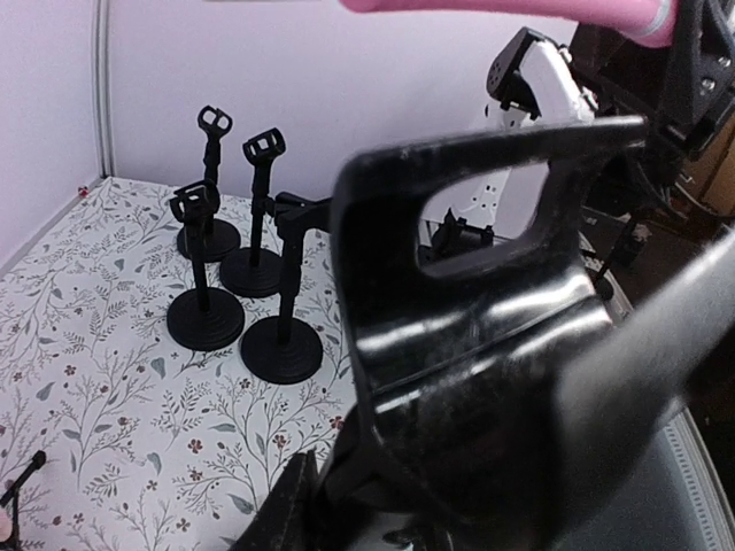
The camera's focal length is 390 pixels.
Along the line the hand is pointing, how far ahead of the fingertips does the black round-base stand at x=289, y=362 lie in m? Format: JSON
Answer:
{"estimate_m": 0.327}
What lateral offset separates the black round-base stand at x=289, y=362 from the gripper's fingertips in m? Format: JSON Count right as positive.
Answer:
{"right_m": -0.096}
